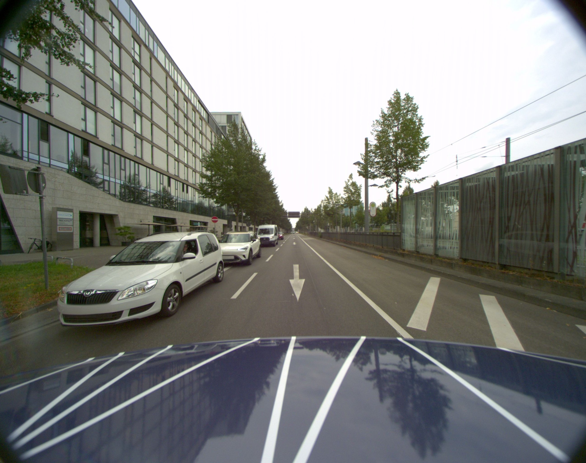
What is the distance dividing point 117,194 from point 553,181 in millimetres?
31069

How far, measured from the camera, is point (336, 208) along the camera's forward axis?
30570 millimetres

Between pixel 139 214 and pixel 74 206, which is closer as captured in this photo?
pixel 74 206

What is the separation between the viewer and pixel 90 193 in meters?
19.1

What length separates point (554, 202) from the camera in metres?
4.24

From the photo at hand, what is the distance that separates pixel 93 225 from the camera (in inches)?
881

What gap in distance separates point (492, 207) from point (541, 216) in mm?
1155

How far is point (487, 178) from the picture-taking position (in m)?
5.72

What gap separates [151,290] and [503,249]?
7.96 metres

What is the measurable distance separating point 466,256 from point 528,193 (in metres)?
2.31

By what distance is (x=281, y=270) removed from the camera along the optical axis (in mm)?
8704

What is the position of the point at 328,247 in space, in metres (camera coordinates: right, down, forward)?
(3.27, 1.32, 19.59)

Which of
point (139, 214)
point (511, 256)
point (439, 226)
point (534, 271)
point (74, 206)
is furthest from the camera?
point (139, 214)

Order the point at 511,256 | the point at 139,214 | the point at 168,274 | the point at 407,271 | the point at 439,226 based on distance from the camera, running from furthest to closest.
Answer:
the point at 139,214, the point at 407,271, the point at 439,226, the point at 511,256, the point at 168,274

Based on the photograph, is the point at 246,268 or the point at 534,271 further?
the point at 246,268

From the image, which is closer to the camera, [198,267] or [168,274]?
[168,274]

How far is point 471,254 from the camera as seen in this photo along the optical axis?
6.25 m

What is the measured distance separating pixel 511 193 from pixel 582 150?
1.36m

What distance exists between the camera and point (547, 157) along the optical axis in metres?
4.28

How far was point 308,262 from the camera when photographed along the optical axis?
35.2ft

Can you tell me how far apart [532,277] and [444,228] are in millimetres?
2976

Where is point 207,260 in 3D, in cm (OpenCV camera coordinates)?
(-241, 73, 571)

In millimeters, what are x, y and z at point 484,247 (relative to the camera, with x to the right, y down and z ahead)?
(5417, 390, 5849)
